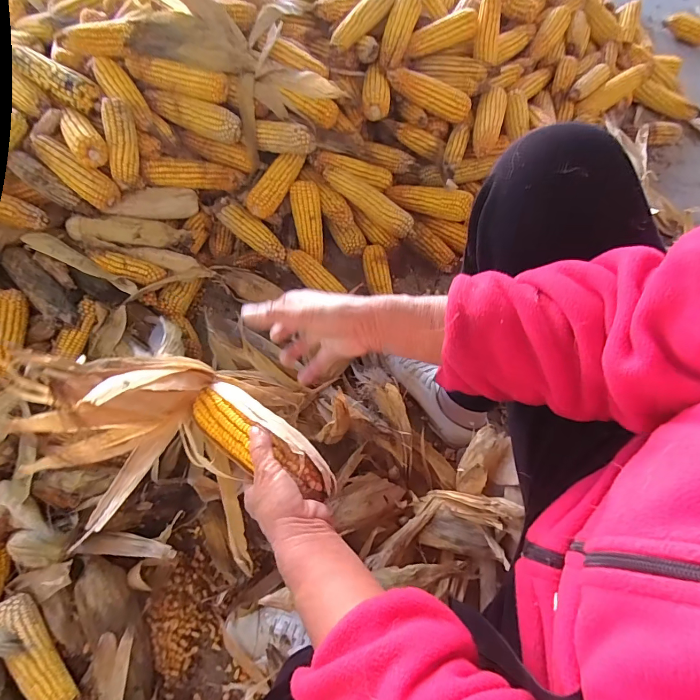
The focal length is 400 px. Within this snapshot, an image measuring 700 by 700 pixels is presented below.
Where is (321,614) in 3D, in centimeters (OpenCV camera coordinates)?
(-2.1, 19.1, 29.1)

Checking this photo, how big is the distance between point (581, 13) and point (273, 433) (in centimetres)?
128.5

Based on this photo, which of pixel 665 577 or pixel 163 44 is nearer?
pixel 665 577

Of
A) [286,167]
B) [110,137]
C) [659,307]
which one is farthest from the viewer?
[286,167]

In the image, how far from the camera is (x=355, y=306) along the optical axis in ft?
1.175

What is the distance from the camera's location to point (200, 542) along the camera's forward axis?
62.7 cm

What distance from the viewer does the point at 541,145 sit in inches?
13.84

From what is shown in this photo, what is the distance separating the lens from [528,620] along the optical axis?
283 mm

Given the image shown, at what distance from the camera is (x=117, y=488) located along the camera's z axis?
1.465ft

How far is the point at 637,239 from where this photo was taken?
1.114 ft

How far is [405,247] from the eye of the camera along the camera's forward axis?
2.641 ft

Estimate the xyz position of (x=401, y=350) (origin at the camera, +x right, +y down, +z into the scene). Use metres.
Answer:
(0.047, 0.001, 0.364)

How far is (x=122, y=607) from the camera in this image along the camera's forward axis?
54.1 centimetres

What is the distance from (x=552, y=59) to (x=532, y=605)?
1168 mm

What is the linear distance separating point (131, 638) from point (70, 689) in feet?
0.255

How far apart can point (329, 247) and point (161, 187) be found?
33.2cm

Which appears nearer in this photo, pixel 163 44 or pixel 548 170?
pixel 548 170

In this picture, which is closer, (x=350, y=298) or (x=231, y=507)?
(x=350, y=298)

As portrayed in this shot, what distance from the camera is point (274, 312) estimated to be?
36.9 centimetres

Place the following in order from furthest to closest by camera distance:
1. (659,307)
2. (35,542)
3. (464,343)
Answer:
(35,542) → (464,343) → (659,307)

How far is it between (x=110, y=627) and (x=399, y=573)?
0.389 m

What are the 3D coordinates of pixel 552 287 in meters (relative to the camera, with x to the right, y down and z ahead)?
(0.157, -0.048, 0.310)

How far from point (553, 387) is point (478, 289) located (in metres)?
0.097
